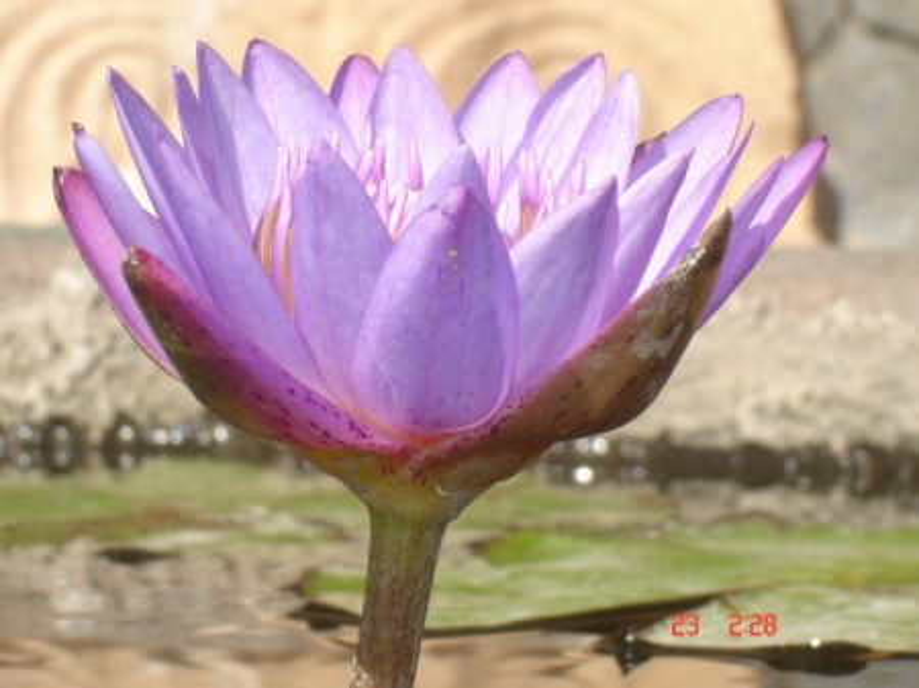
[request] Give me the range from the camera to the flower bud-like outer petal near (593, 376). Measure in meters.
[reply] About 0.39 meters.
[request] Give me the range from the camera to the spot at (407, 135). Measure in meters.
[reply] About 0.46 meters.
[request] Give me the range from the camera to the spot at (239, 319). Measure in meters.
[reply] About 0.39 meters.
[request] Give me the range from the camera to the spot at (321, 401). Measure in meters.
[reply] About 0.39 meters.
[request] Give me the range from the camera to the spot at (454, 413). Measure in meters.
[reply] About 0.39 meters.
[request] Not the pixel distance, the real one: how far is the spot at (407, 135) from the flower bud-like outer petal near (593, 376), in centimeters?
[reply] About 8 centimeters.
